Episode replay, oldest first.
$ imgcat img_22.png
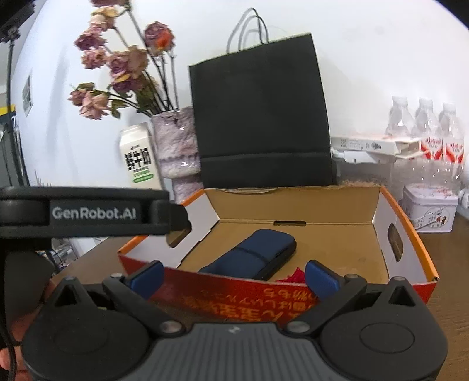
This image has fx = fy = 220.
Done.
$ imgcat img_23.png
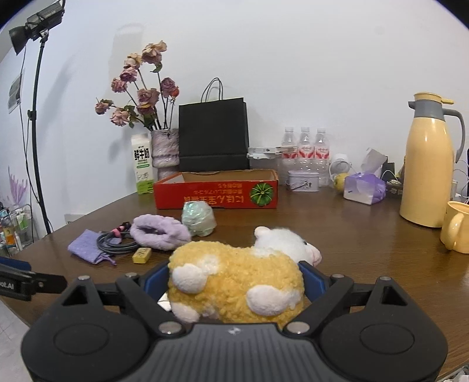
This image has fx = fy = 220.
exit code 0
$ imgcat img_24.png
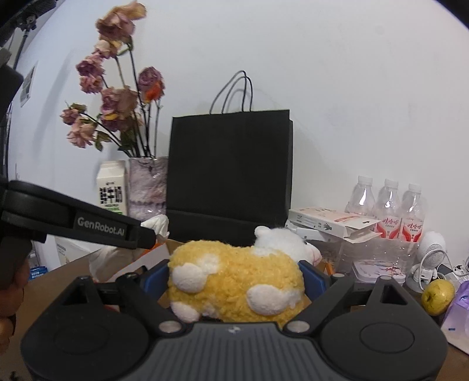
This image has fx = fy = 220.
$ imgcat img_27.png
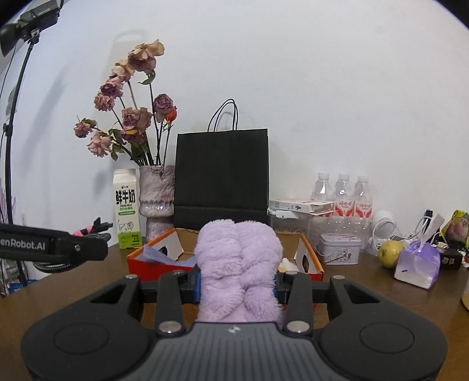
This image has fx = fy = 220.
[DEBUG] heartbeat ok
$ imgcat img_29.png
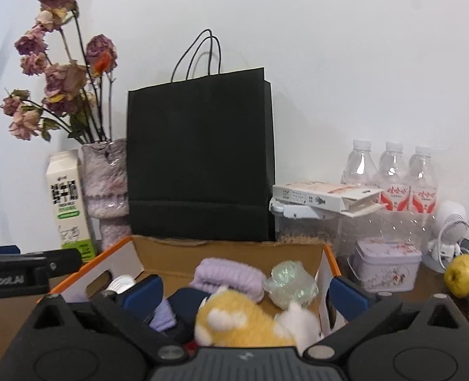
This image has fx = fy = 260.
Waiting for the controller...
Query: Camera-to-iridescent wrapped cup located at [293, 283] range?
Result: Around 299 millimetres.
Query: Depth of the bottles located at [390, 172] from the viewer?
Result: Roughly 405 millimetres.
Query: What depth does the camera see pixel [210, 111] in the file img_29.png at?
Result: Maybe 377 millimetres.
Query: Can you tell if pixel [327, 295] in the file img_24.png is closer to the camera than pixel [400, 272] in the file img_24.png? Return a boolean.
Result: True
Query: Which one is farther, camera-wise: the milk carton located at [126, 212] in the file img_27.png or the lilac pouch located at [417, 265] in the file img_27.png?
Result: The milk carton sits farther back.
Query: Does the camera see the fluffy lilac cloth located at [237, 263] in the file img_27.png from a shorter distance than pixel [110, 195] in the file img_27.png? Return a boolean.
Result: True
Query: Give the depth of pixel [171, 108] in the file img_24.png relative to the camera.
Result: It's 539 millimetres away.
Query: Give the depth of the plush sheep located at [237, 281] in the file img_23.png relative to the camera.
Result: About 113 millimetres from the camera.
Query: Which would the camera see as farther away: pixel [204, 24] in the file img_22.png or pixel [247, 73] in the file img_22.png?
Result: Pixel [204, 24] in the file img_22.png is deeper.
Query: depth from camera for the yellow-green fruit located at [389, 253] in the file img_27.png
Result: I'd say 426 millimetres.
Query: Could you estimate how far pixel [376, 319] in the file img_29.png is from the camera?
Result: The camera is 63 millimetres from pixel [376, 319] in the file img_29.png.
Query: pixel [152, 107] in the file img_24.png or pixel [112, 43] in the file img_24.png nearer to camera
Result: Pixel [112, 43] in the file img_24.png is closer to the camera.
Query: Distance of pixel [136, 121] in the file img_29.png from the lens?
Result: The camera is 419 millimetres from pixel [136, 121] in the file img_29.png.
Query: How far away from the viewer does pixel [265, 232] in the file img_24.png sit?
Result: Estimated at 184 millimetres.
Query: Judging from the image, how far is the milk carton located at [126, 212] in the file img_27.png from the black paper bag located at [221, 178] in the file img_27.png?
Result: Looks like 298 millimetres.
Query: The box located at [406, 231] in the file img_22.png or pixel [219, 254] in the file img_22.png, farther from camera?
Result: Probably pixel [219, 254] in the file img_22.png.
